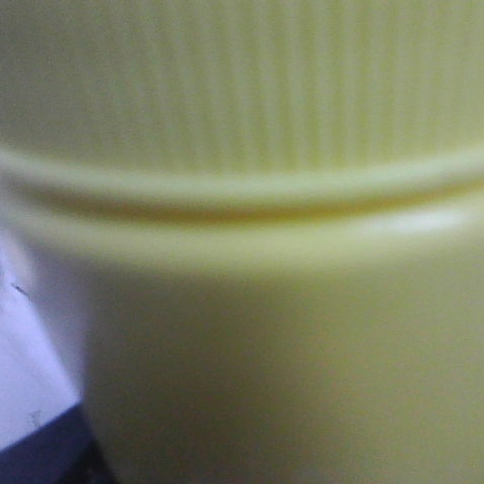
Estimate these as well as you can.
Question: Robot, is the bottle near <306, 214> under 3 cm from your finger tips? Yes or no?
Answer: no

